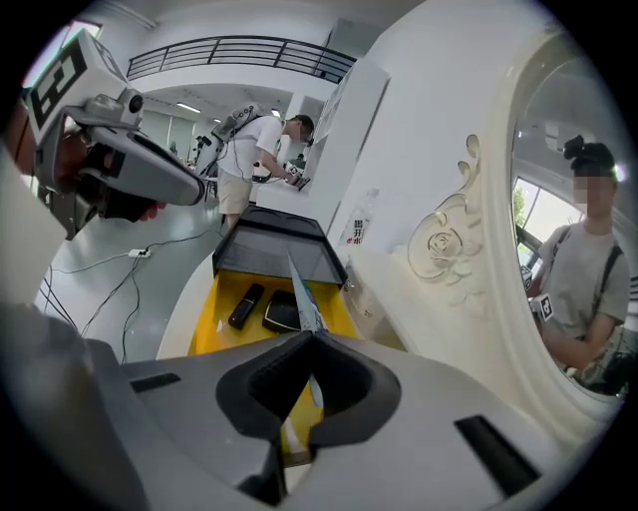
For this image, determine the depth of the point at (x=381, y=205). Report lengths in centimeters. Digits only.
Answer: 60.4
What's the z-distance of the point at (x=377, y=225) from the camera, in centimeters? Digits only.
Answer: 60.8
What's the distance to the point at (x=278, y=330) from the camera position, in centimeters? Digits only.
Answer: 19.1
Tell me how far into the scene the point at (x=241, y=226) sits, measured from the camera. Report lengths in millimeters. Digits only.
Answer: 290
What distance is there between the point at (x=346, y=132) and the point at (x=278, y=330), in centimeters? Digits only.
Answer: 117.5
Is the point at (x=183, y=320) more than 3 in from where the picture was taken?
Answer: yes
